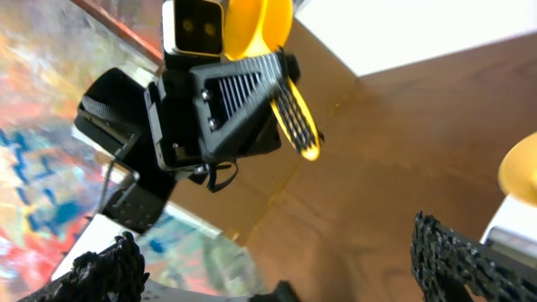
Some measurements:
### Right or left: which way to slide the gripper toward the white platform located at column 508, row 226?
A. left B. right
B

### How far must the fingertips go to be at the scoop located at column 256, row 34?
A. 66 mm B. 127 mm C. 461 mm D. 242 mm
B

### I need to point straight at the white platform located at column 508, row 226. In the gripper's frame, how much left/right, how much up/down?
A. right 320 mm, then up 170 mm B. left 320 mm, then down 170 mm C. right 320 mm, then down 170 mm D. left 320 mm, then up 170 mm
C

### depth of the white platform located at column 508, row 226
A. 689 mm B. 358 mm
B

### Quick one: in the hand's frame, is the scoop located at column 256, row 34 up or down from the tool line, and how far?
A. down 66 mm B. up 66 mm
B

